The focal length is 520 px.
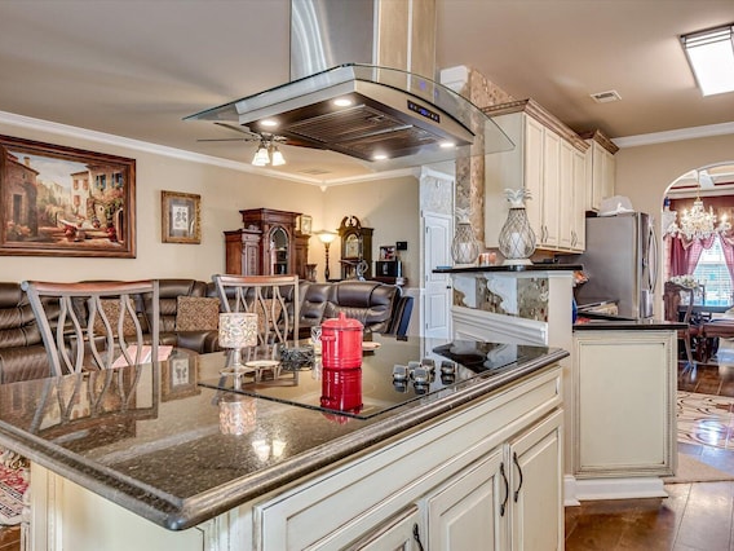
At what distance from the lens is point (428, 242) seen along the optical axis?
22.8 ft

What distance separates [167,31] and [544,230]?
9.92ft

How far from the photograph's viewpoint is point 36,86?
13.5 feet

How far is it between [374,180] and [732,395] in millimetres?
5111

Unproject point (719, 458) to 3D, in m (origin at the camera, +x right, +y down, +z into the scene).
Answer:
(2.19, 1.14, 3.23)

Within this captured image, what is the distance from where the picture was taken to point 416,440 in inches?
39.8

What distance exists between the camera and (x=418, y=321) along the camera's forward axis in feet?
23.3

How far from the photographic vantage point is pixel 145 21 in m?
3.09

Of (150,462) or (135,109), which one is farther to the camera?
(135,109)

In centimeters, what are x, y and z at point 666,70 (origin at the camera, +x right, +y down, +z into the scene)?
(219, -150, 379)

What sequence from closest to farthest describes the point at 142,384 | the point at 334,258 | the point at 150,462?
1. the point at 150,462
2. the point at 142,384
3. the point at 334,258

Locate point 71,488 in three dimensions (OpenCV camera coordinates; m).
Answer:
(-0.57, 0.41, 1.00)

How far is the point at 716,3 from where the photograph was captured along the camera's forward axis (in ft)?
9.33

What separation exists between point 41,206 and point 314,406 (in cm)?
523

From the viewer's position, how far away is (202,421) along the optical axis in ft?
3.17

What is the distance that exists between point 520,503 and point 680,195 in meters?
10.2

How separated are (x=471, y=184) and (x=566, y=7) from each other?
48.4 inches

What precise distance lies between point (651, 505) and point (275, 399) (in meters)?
2.36

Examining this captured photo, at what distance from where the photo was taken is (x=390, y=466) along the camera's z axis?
37.2 inches

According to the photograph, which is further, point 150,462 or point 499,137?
point 499,137

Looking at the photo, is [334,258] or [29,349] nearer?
[29,349]

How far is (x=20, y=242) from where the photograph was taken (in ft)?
16.3

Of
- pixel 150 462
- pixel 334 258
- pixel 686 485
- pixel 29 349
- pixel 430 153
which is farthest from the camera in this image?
pixel 334 258
